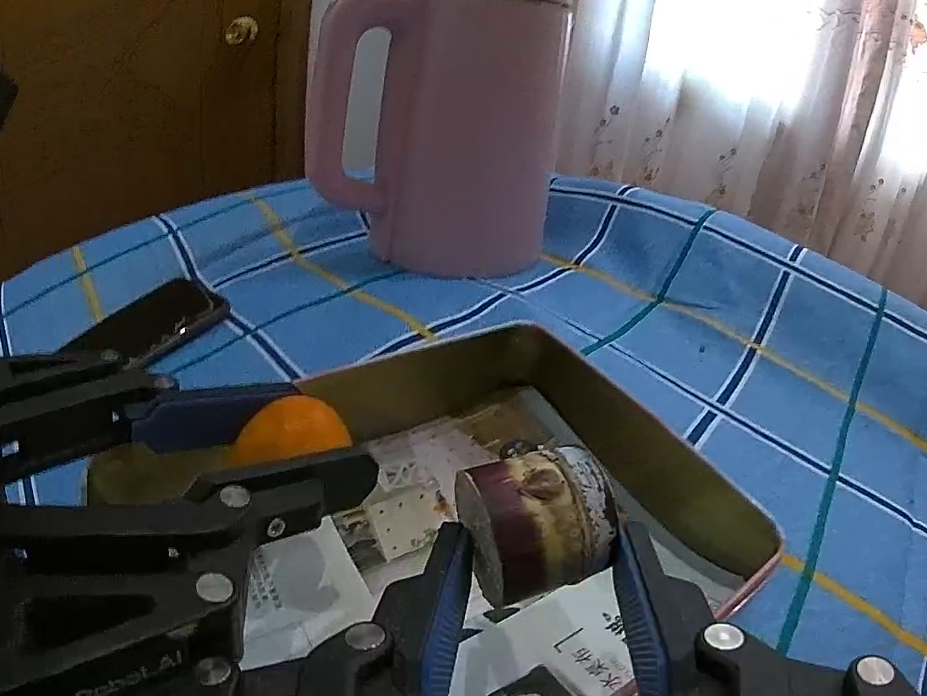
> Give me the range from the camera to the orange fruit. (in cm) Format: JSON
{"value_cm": 13.5}
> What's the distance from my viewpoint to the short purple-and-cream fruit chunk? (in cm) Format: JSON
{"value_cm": 10.6}
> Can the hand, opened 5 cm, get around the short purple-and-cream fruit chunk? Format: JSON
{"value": true}
